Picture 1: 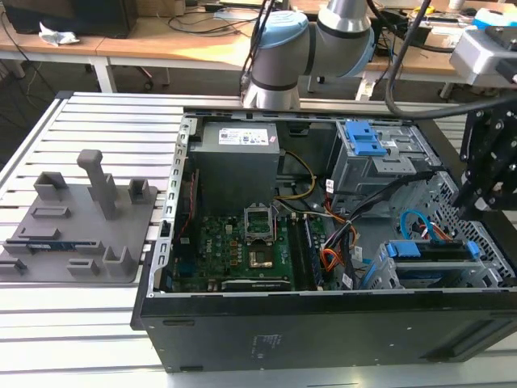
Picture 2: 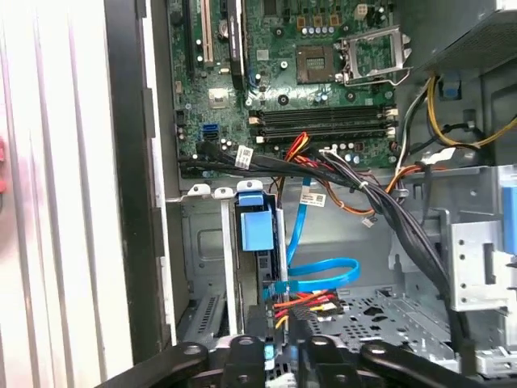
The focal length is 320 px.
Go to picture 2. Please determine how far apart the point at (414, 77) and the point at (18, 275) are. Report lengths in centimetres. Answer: 50.4 cm
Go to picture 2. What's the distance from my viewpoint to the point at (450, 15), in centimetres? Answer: 26.3 cm
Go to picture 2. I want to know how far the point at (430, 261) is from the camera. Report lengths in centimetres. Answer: 25.1 cm
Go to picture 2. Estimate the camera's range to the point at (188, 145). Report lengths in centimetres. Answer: 35.1 cm
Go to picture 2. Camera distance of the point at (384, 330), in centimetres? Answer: 28.6 cm
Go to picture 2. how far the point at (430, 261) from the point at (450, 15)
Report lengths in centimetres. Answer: 20.3 cm
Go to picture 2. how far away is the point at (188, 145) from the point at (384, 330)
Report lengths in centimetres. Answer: 26.7 cm
